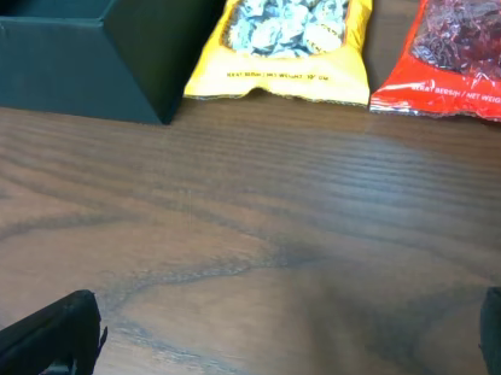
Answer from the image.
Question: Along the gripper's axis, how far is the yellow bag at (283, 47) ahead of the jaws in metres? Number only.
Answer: 0.172

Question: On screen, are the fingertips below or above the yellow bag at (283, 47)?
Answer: Below.

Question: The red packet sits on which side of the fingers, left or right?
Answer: right

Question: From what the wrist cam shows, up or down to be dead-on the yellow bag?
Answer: up

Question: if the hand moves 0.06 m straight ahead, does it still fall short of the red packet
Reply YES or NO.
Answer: YES.

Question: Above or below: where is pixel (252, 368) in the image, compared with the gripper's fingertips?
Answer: Below.

